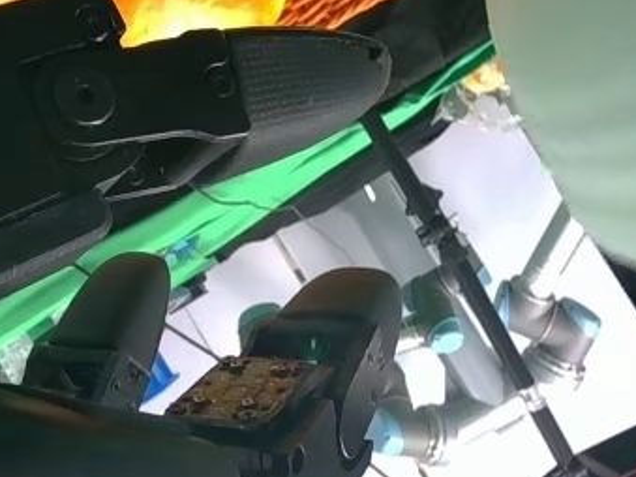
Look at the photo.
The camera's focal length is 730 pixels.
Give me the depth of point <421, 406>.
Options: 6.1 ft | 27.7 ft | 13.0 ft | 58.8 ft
6.1 ft
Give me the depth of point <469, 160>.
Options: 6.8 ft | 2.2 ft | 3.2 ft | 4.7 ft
6.8 ft
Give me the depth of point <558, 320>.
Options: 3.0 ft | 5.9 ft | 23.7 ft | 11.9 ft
5.9 ft
